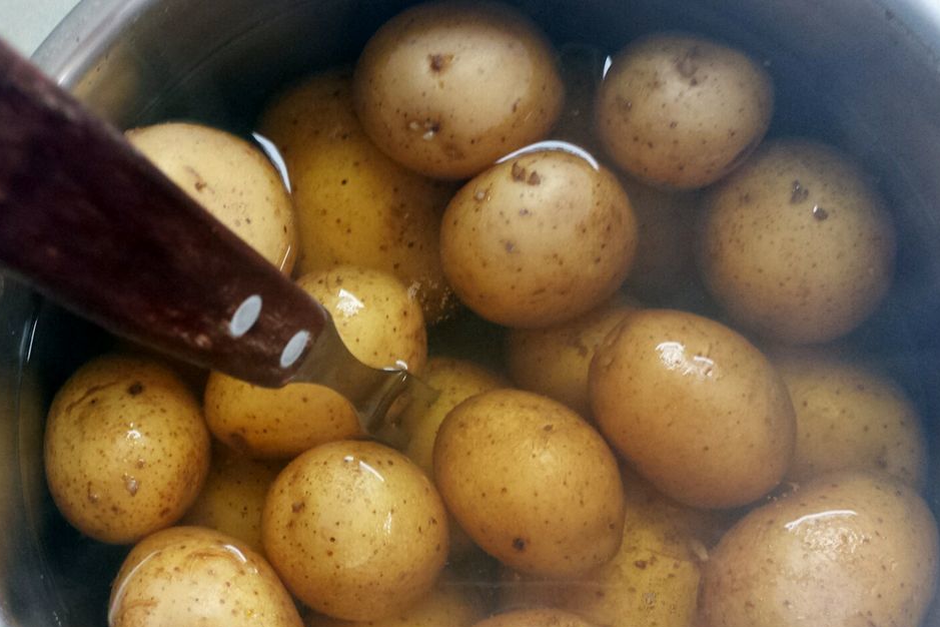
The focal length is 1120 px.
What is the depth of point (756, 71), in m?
0.254
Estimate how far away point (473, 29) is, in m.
0.258
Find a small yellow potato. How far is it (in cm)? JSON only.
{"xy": [357, 194], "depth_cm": 27.7}
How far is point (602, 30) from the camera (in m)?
0.275
